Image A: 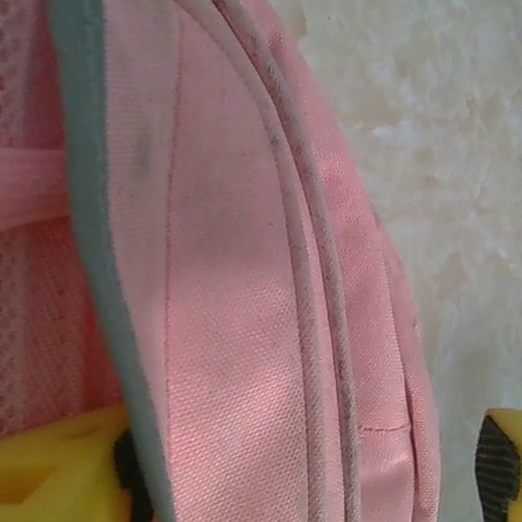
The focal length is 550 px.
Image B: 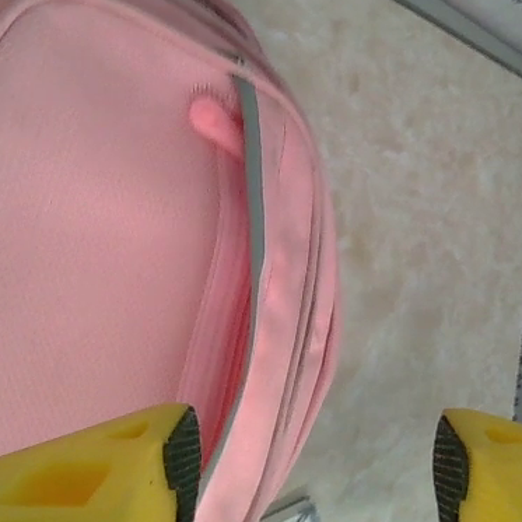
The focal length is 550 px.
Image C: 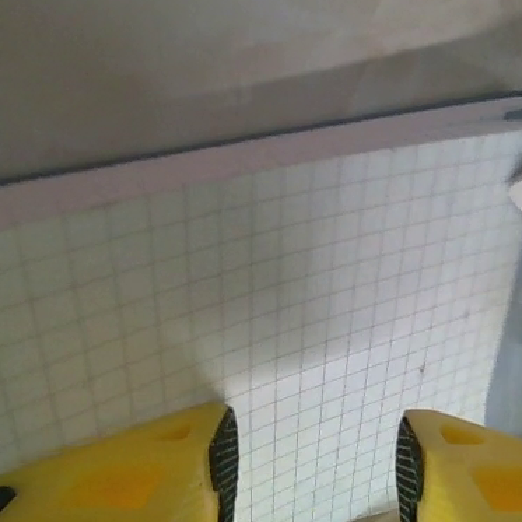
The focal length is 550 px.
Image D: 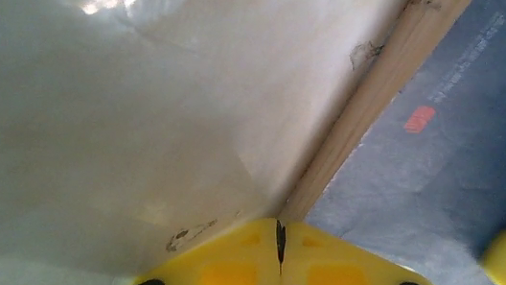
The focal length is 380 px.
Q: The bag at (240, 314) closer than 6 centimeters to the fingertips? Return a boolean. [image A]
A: true
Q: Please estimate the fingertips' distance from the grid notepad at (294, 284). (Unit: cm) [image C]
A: 2.8 centimeters
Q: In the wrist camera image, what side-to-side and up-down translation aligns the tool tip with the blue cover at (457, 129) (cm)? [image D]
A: 4.1 centimeters right / 2.8 centimeters up
